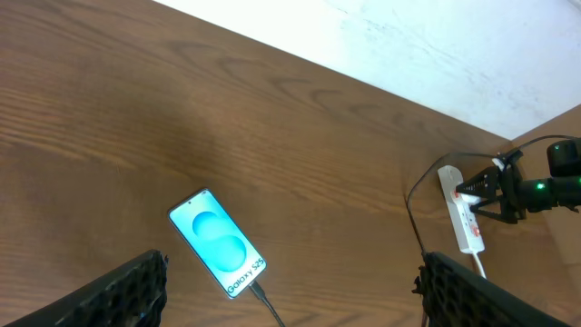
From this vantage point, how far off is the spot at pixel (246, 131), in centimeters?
52.0 centimeters

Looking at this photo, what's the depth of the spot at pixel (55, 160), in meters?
0.368 meters

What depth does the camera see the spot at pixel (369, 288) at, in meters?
0.495 meters

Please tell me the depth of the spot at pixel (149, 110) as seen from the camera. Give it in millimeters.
454 millimeters

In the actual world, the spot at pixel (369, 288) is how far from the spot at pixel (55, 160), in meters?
0.494 meters

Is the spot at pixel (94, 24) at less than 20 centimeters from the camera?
No

